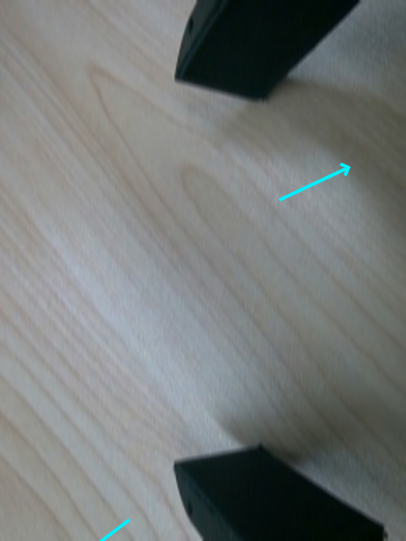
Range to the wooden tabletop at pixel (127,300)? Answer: 113 millimetres
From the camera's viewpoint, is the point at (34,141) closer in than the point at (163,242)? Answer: no
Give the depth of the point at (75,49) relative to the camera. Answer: 128 millimetres
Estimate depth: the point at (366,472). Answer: 86 millimetres
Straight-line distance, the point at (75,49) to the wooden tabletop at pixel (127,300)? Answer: 87 millimetres
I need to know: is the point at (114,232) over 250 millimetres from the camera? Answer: no
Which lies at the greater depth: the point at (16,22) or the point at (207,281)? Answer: the point at (16,22)
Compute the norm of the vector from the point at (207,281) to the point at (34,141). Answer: 81 millimetres
